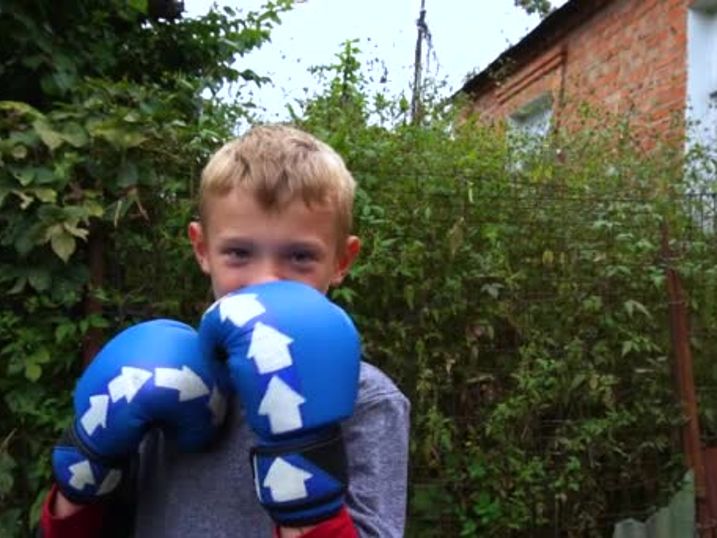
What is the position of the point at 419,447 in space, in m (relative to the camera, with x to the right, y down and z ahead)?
(0.21, 0.62, 2.70)

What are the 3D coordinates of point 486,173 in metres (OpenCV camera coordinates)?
(0.48, -0.36, 2.95)

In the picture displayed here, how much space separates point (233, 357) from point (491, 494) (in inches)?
81.0

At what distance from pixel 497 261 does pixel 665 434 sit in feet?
3.09

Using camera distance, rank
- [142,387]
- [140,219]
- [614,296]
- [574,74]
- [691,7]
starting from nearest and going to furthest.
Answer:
[142,387]
[140,219]
[614,296]
[691,7]
[574,74]

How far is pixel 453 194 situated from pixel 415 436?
0.87 m

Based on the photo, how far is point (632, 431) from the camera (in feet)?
9.67

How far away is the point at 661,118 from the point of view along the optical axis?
17.1 ft

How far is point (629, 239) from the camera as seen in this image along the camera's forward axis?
2995 mm

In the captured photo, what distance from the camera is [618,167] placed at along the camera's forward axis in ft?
11.7

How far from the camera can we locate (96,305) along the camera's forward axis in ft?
7.79

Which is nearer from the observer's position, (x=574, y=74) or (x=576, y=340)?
(x=576, y=340)

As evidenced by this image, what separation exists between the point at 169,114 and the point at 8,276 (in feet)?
2.27

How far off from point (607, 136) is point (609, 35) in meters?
2.51

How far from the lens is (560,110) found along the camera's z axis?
436 centimetres

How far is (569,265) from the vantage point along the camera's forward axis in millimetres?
2952

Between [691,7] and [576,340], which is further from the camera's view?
[691,7]

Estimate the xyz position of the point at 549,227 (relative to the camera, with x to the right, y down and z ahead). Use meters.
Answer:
(0.72, -0.16, 2.97)

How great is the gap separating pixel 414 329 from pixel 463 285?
24 cm

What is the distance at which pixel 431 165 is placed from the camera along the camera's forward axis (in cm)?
288

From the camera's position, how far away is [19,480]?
2336mm

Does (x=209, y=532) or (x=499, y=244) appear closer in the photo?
(x=209, y=532)

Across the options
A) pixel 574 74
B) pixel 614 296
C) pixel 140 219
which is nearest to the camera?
pixel 140 219
